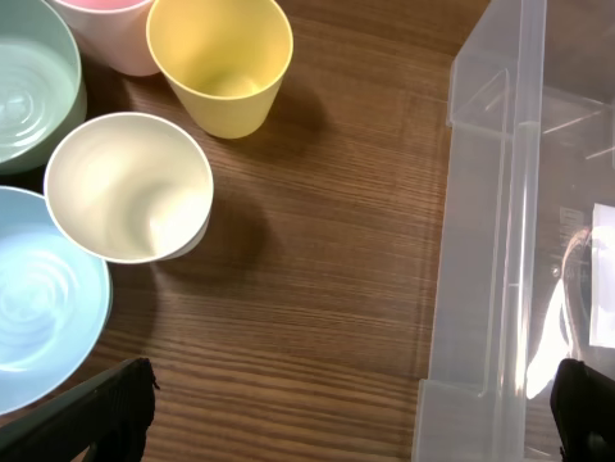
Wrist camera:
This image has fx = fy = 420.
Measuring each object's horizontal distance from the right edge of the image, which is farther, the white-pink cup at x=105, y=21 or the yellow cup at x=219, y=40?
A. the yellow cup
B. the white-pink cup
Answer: B. the white-pink cup
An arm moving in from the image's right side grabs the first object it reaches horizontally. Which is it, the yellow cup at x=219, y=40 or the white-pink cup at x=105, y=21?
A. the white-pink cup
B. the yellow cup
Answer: B. the yellow cup
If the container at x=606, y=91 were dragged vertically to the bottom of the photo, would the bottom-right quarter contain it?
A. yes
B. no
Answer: A. yes
